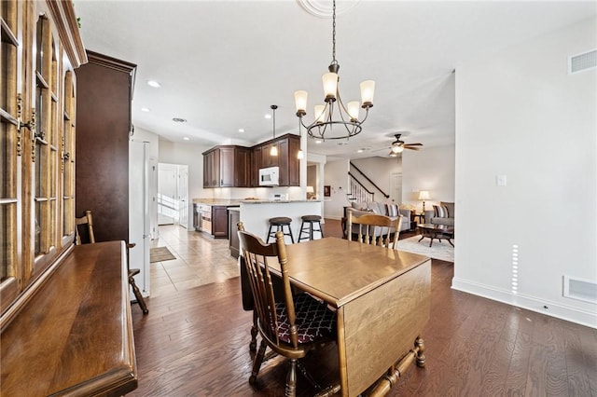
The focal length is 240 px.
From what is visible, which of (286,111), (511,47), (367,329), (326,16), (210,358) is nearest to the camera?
(367,329)

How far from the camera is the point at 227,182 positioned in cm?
634

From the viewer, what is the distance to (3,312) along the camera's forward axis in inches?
22.9

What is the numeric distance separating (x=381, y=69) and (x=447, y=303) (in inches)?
109

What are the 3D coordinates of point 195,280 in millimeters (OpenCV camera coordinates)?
(-1330, 1053, 3064)

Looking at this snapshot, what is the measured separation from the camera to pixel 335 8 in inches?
74.5

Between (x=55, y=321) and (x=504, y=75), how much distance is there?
12.2ft

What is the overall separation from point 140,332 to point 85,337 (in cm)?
173

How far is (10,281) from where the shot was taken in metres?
0.64

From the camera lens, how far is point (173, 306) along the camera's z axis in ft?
7.72

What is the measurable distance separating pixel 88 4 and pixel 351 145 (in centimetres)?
641

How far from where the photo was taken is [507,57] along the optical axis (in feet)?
8.11

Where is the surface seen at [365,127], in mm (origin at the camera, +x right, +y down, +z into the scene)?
(1535, -1642, 5465)

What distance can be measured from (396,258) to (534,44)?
2.65 m

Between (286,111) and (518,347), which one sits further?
(286,111)

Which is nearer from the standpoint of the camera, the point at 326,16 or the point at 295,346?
the point at 295,346

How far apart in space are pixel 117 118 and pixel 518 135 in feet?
13.1

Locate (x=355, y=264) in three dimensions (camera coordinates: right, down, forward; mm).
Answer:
(344, 394, 1422)

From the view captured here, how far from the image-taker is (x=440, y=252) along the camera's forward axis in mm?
4531

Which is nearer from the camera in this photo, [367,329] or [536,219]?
[367,329]

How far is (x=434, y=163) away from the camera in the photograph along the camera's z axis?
7598mm

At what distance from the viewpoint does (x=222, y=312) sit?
2.24m

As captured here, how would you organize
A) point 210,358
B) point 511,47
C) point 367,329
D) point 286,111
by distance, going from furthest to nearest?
1. point 286,111
2. point 511,47
3. point 210,358
4. point 367,329
